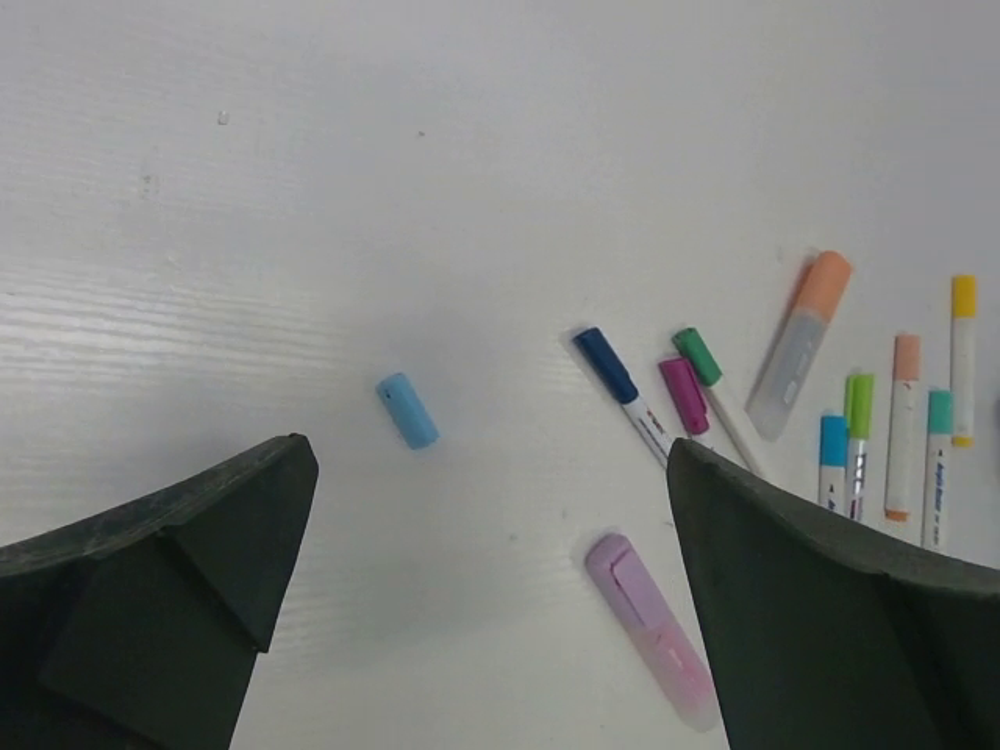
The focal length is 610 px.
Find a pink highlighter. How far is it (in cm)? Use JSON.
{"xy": [616, 569], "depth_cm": 27.6}
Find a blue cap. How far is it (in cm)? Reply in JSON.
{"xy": [832, 425], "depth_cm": 36.2}
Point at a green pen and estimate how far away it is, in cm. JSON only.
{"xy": [860, 383], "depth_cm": 37.3}
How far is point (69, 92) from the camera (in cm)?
19.8
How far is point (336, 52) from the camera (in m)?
0.237
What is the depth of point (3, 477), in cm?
18.9
